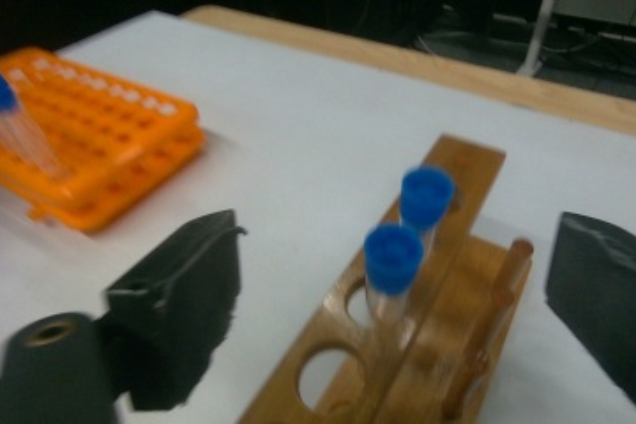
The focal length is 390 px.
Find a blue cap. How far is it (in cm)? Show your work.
Location: (393, 248)
Edges: (393, 225), (393, 294)
Span in the image = 294 − 225 = 69 px
Actual span ≈ 1.9 cm
Depth = focal length × actual span / span in the image = 390 × 1.9 / 69 = 10.7 cm
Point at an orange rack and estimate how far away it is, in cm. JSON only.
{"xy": [124, 135], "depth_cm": 28.7}
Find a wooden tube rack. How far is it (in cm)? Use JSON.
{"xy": [410, 378], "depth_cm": 18.8}
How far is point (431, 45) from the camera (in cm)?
184.3
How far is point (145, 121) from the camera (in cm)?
30.0
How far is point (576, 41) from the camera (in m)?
1.741
